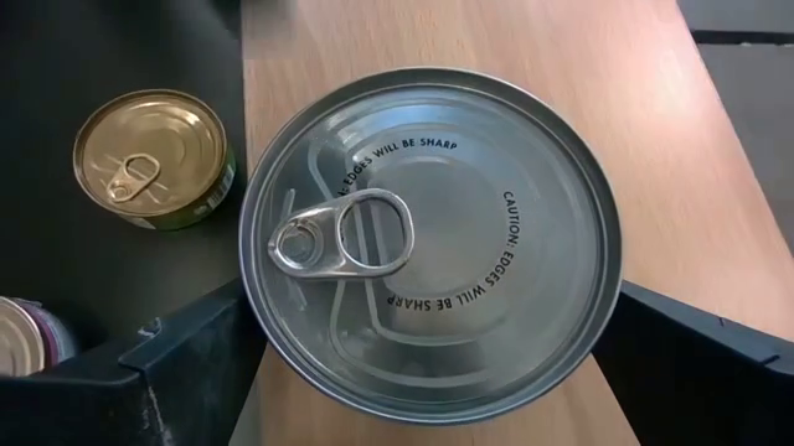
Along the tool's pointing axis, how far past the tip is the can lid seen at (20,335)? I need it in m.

Approximately 0.066 m.

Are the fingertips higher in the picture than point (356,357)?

Yes.

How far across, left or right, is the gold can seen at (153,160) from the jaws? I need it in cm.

Left by 15.9 cm.

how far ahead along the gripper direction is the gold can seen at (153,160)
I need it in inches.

Approximately 5.7 in.

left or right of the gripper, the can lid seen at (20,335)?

Left.

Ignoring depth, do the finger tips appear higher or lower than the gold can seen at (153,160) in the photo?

Lower.

